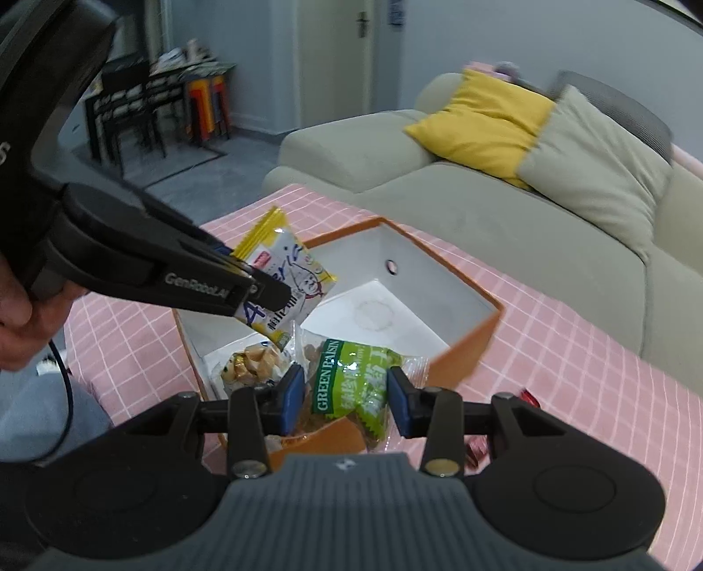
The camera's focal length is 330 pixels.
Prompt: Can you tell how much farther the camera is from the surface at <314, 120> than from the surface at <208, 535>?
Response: 2.34 metres

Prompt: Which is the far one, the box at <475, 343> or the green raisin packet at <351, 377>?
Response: the box

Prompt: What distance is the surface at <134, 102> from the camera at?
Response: 2.04 metres

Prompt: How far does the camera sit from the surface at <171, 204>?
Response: 1.57 metres

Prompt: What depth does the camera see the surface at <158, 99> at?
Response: 2.27 metres

